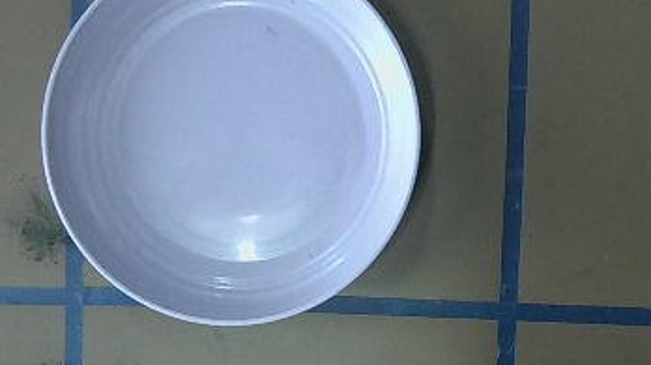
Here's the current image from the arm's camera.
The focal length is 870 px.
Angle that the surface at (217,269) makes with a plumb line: 64 degrees
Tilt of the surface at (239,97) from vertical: 89 degrees
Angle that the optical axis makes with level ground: 83 degrees
